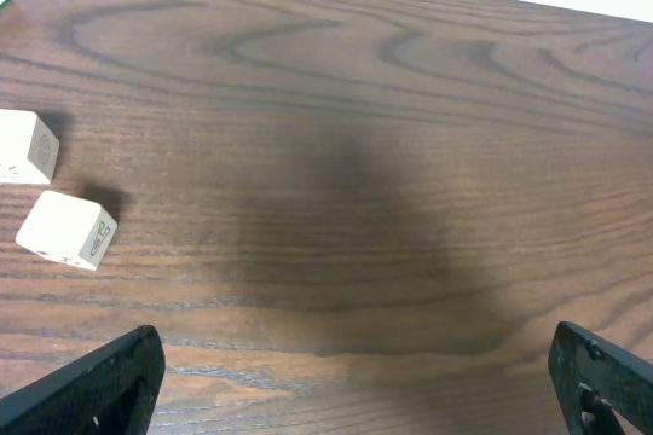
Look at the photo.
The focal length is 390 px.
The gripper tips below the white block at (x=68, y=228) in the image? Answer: yes
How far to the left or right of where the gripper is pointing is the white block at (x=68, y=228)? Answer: left 145mm
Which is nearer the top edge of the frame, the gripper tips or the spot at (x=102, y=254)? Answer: the spot at (x=102, y=254)
